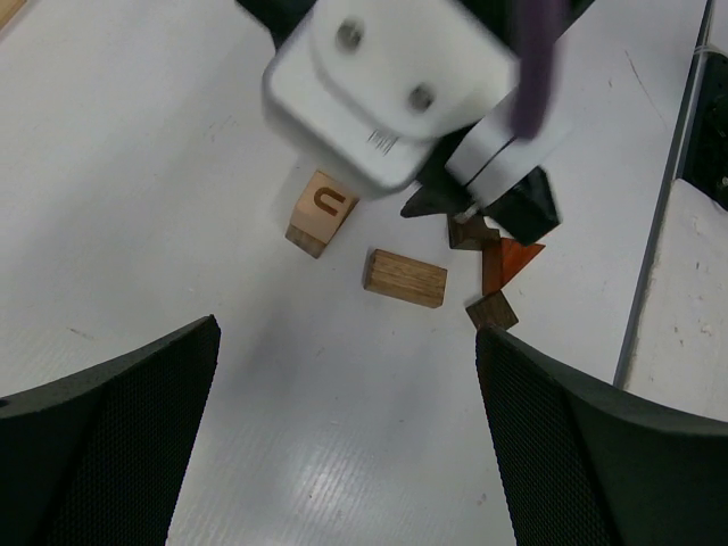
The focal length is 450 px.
Point (543, 377) sits 9 centimetres from the camera.
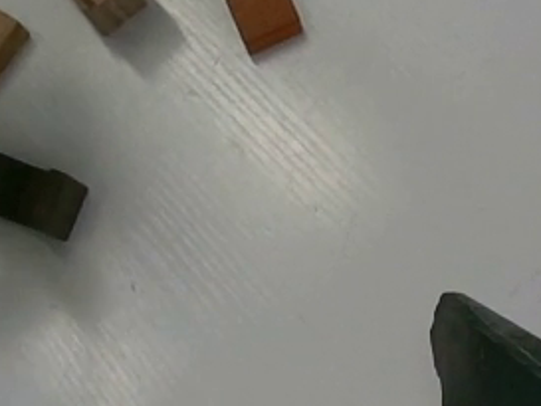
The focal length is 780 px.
Point (68, 226) sits 38 centimetres from the camera.
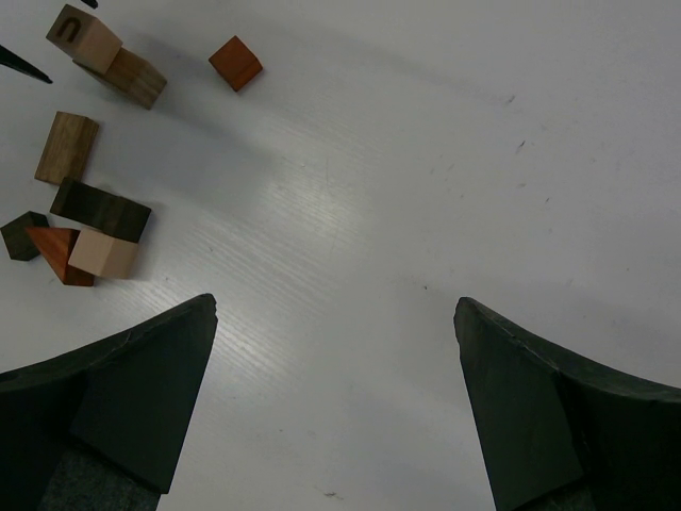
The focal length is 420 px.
Point (50, 423) sits 7 centimetres from the camera.
